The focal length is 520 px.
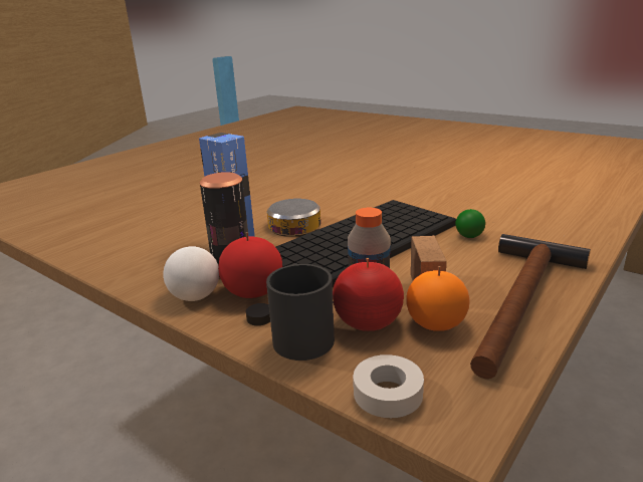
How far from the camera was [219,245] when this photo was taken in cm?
66.1

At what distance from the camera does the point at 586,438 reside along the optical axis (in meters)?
1.329

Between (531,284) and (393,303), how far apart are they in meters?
0.180

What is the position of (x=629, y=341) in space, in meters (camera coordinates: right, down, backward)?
(1.001, 0.328, -1.683)

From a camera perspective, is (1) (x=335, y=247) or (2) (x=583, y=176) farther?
(2) (x=583, y=176)

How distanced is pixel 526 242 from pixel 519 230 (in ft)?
0.330

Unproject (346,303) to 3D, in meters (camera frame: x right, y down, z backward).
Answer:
(0.025, 0.065, -0.535)

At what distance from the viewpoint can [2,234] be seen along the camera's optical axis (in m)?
0.866

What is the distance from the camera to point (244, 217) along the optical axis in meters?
0.665

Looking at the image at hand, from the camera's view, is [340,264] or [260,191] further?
[260,191]

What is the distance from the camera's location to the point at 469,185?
98.6cm

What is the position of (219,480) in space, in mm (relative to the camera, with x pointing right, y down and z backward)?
(-248, 584, -1262)

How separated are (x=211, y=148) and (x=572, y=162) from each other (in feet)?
2.583

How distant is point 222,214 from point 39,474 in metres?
1.079

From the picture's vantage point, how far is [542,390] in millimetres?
469

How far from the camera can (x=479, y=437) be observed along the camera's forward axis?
0.422m

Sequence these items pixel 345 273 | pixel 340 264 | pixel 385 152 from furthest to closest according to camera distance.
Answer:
1. pixel 385 152
2. pixel 340 264
3. pixel 345 273

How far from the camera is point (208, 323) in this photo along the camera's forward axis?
592mm

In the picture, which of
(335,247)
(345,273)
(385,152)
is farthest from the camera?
(385,152)

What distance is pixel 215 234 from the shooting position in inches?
25.83

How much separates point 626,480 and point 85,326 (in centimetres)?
174.7

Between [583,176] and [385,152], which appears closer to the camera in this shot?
[583,176]

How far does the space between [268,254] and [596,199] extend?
0.609m
